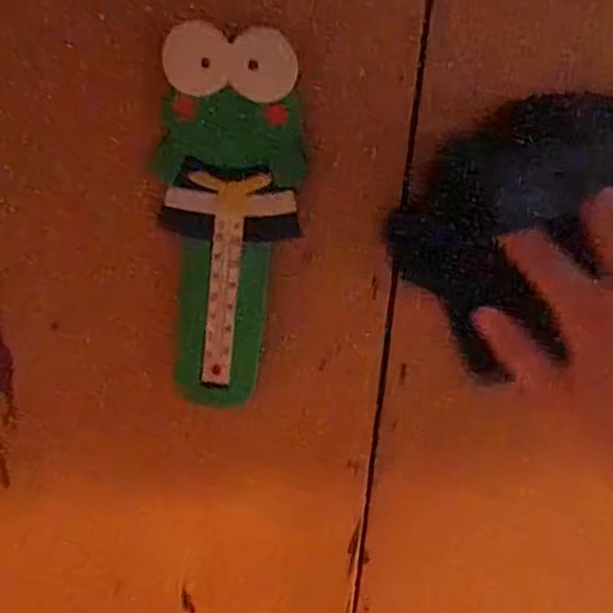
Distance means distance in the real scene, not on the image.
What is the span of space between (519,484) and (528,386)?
0.054 m

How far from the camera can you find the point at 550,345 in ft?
1.067

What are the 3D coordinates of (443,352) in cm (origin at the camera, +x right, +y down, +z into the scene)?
(6.7, 2.3, 34.7)

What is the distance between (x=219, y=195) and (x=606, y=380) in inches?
7.73

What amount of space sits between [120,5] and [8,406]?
212 mm

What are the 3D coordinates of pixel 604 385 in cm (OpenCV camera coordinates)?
(13.5, 3.6, 31.7)

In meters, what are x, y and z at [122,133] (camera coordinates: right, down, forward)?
(-0.079, -0.074, 0.310)

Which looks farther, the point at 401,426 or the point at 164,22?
the point at 401,426

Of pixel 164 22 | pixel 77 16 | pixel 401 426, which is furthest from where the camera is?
pixel 401 426

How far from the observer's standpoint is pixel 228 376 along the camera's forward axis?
0.357 m

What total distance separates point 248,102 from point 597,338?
0.190 metres

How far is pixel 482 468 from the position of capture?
35.4 centimetres

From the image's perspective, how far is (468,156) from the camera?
327 mm

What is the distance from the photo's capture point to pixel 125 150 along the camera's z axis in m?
0.312

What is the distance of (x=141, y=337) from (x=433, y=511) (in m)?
0.199

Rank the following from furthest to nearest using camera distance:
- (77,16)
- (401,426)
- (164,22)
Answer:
(401,426) → (164,22) → (77,16)

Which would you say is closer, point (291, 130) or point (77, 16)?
point (77, 16)

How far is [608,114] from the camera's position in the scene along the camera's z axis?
0.300 meters

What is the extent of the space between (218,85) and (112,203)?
0.071 meters

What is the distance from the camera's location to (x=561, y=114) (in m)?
0.309

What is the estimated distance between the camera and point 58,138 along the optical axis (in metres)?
0.284

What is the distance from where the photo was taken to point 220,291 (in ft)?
1.135
